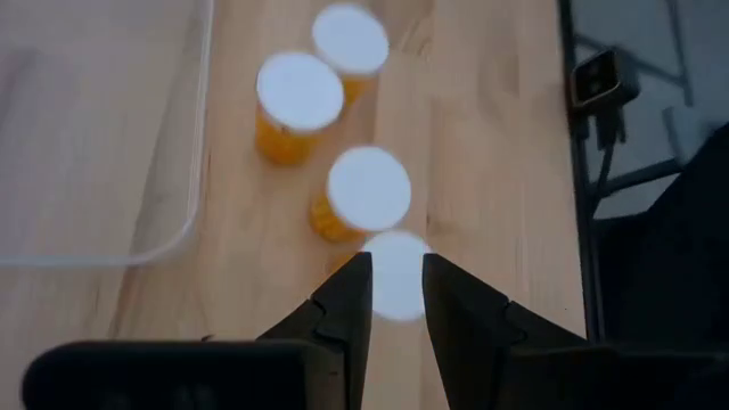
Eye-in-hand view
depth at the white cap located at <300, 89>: 19 cm
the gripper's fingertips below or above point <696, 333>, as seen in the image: above
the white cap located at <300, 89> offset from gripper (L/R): left: 5 cm
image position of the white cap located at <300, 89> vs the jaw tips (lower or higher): higher
